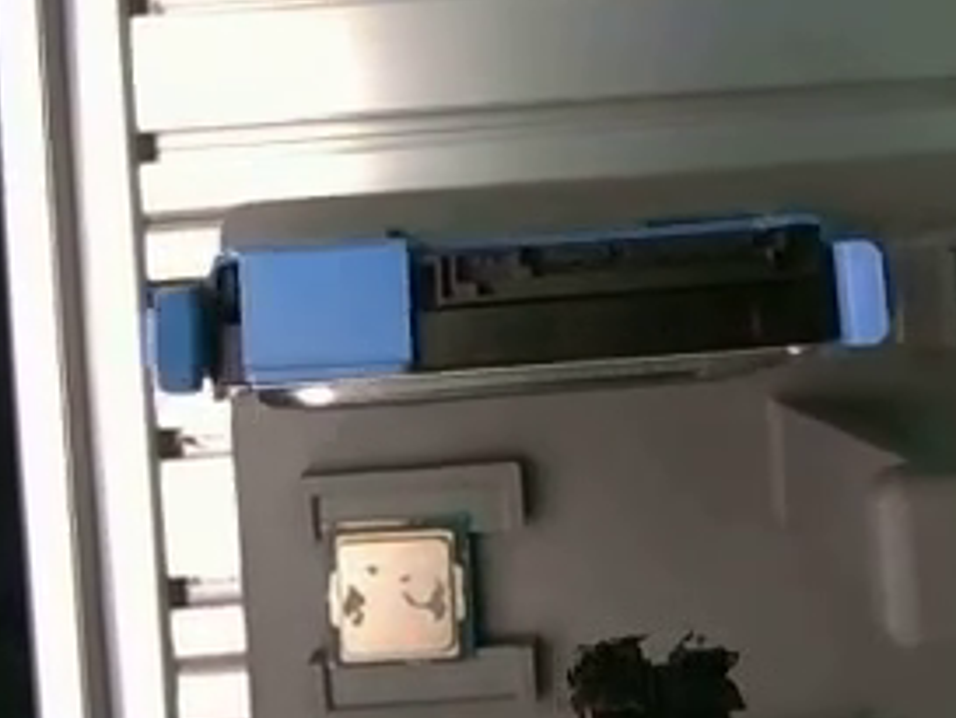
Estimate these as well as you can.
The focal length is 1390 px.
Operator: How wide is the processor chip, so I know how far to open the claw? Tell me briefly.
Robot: It's about 1.3 in across.
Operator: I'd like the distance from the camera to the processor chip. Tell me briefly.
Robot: Looks like 13.8 in.
